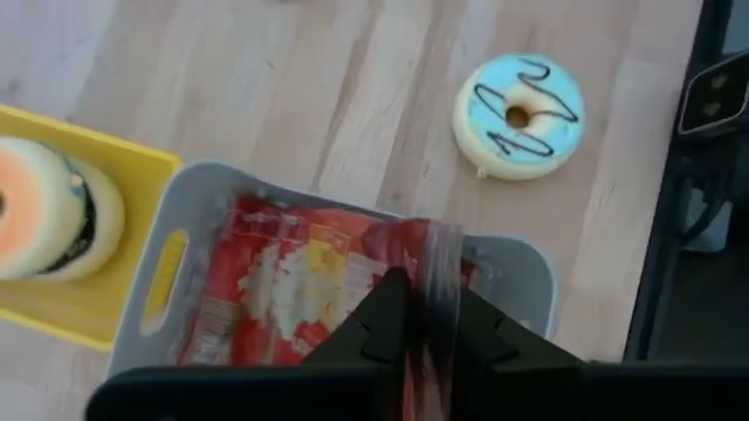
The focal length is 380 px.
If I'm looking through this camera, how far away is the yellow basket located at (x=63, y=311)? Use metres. 0.231 metres.
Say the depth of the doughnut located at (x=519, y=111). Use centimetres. 24.0 centimetres from the camera.
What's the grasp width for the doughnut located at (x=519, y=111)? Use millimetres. About 78 millimetres, judging by the image.
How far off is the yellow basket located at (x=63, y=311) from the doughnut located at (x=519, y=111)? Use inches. 12.2 inches
